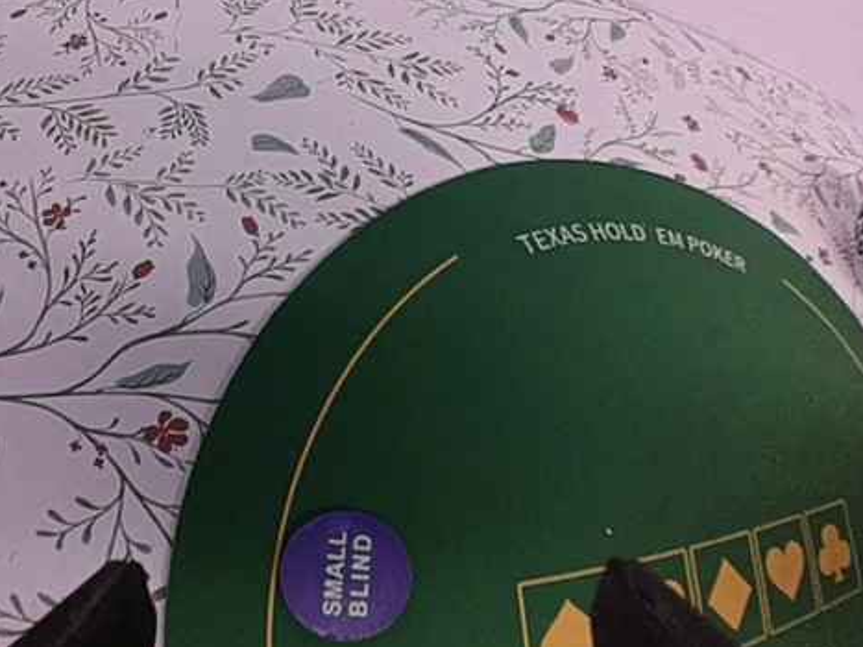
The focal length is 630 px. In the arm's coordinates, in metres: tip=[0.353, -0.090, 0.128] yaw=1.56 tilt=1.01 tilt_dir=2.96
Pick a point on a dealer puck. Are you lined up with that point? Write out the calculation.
Dealer puck: at (346, 573)
Going straight down, the gripper lands at: (280, 608)
Gap right in the image ≈ 0.022 m
Gap up in the image ≈ 0.013 m
Image right, in the arm's axes = (cos(yaw), sin(yaw)) = (cos(1.56), sin(1.56)) = (0.011, 1.000)
Image up, in the arm's axes = (-sin(yaw), cos(yaw)) = (-1.000, 0.011)
Move = gap right · image right + gap up · image up = 0.022 · (0.011, 1.000) + 0.013 · (-1.000, 0.011) = (-0.013, 0.022) m
New position = tip + move = (0.353, -0.090) + (-0.013, 0.022) = (0.340, -0.068) m
Distance to move = √((-0.013)² + 0.022²) = 0.026 m
Lined up (within 0.02 m)? 0.026 ≥ 0.02, so no
